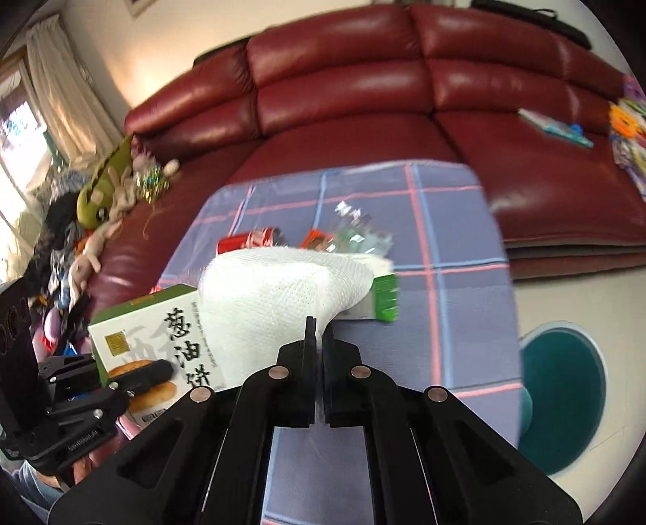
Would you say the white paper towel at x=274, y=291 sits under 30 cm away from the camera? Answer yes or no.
yes
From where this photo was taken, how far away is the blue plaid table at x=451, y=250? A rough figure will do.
approximately 29 cm
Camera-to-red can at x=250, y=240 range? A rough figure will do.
approximately 33 cm
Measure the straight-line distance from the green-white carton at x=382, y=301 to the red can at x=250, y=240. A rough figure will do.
approximately 20 cm
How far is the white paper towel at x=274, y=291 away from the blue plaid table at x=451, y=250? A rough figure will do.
approximately 25 cm
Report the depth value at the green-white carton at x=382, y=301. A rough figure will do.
approximately 24 cm
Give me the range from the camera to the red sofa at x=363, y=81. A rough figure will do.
approximately 74 cm
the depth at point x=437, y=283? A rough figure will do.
approximately 27 cm
